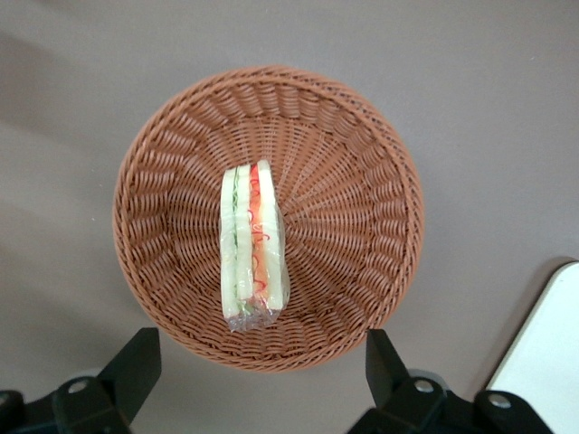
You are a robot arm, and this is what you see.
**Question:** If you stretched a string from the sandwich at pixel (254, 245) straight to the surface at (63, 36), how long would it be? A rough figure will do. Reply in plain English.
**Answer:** Going straight from the sandwich at pixel (254, 245) to the surface at (63, 36) covers 12 in.

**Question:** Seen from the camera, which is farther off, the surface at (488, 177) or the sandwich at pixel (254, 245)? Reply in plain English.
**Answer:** Comparing the sandwich at pixel (254, 245) and the surface at (488, 177), the more distant object is the surface at (488, 177).

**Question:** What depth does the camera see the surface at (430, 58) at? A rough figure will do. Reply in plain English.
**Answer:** The depth of the surface at (430, 58) is 14 in.

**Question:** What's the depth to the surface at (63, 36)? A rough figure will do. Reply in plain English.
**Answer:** In camera coordinates, the surface at (63, 36) has a depth of 14 in.

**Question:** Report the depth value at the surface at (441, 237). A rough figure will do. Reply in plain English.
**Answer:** The distance from the camera to the surface at (441, 237) comes out to 15 in.

